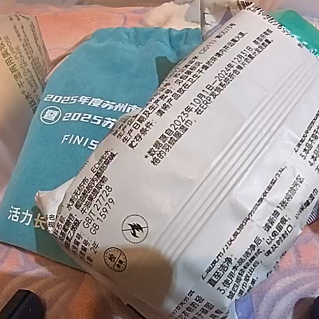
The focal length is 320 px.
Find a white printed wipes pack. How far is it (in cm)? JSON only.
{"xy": [208, 172], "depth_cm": 7.1}
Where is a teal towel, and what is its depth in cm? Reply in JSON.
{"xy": [84, 120], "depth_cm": 12.9}
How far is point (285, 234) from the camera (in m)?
0.072
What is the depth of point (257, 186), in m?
0.071
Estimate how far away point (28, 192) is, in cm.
11.9
